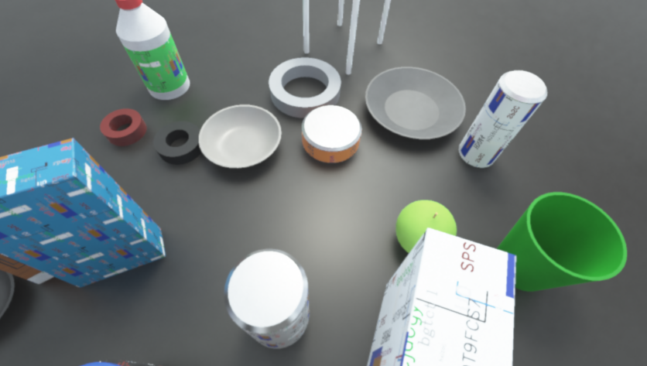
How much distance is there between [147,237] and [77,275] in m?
0.08

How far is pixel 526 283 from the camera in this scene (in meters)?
0.36

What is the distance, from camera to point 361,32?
63.6cm

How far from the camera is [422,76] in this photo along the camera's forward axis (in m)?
0.55

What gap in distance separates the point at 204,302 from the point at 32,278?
0.19 m

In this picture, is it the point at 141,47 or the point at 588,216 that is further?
the point at 141,47

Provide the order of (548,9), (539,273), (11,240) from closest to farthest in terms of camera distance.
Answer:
(11,240), (539,273), (548,9)

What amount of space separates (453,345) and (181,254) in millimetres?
316

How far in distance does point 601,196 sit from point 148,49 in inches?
25.83

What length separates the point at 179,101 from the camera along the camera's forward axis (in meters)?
0.53

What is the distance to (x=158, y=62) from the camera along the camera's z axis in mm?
472

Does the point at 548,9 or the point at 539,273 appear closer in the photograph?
the point at 539,273

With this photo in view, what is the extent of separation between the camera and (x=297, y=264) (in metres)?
0.27

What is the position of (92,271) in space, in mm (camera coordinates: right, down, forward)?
(-248, 95, 355)

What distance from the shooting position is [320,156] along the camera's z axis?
46.0cm

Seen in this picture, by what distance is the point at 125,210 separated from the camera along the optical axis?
318 mm

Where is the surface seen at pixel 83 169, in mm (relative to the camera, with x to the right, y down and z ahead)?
(-189, -11, 261)

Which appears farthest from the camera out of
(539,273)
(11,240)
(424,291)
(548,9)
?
(548,9)

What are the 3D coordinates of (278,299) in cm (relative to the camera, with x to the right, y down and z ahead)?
(-3.4, 9.0, 25.4)

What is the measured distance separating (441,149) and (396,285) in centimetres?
25.6

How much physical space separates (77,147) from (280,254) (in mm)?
183

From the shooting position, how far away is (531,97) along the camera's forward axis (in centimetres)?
36.2

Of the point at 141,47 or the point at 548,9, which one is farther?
the point at 548,9
